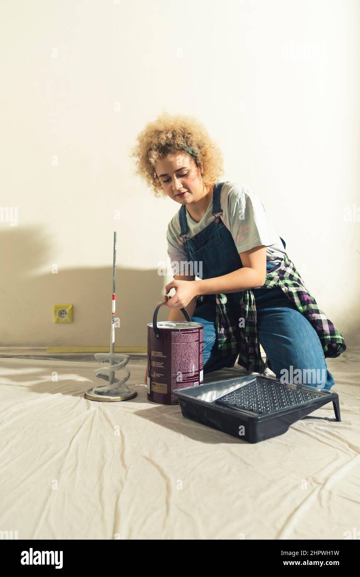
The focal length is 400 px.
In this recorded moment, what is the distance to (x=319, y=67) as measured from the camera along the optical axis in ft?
5.89

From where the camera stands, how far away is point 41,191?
177 cm

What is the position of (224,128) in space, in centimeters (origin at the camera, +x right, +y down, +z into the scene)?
(20, -70, 177)

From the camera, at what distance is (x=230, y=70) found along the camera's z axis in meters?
1.77

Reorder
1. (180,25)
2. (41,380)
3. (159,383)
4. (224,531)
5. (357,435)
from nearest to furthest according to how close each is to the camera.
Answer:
(224,531), (357,435), (159,383), (41,380), (180,25)

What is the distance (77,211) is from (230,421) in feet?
4.03

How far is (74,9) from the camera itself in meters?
1.74

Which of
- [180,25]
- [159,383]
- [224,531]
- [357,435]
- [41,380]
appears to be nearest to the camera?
[224,531]

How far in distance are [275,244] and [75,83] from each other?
1151 mm

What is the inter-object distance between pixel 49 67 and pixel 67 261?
0.85 metres

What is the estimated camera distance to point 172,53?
175 centimetres

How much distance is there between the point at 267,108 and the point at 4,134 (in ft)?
3.80

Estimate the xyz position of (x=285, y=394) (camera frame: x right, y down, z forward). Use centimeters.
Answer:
(27, 27, 102)

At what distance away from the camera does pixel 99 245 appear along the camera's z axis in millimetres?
1784

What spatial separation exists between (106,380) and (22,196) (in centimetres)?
97

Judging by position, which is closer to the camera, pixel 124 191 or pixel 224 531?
pixel 224 531

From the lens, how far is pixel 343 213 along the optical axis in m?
1.83

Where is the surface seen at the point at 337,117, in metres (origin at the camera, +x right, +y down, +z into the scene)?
(0.71, -0.77, 1.81)

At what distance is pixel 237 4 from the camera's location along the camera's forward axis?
5.79 feet

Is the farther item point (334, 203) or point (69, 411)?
point (334, 203)

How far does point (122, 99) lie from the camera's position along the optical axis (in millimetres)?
1759

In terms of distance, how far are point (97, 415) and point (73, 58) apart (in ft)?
4.99

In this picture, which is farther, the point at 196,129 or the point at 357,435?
the point at 196,129
